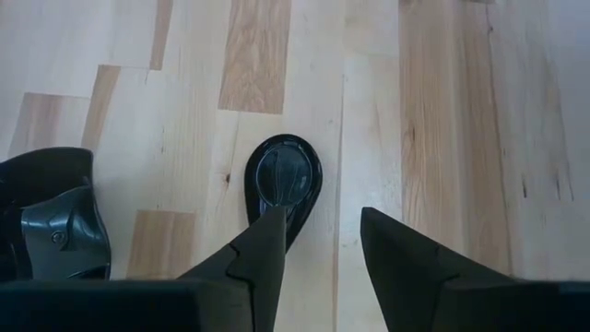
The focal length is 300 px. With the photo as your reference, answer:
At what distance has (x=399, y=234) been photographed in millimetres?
82

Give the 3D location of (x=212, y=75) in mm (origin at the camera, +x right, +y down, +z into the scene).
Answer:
(-62, -67, 218)

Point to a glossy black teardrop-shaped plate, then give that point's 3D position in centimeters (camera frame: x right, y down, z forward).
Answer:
(283, 185), at (-0.9, 1.2, 19.4)

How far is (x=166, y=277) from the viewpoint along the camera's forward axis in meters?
0.186

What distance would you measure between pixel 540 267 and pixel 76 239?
12.08 inches

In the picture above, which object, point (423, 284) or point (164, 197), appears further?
point (164, 197)

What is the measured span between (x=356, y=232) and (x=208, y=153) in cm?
11.4

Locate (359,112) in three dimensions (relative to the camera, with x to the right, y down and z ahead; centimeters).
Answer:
(4.6, -4.0, 22.1)

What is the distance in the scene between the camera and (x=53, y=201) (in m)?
0.188

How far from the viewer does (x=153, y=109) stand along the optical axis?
20.9 centimetres

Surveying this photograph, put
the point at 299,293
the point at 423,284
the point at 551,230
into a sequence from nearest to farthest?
the point at 423,284 < the point at 299,293 < the point at 551,230

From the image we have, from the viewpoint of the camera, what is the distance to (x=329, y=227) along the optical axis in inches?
7.90

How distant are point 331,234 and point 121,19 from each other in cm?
22.1

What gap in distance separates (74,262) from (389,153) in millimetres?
217

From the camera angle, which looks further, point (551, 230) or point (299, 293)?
point (551, 230)

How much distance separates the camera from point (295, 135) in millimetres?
213

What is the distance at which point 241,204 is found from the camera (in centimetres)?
20.0

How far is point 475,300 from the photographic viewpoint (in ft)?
0.161
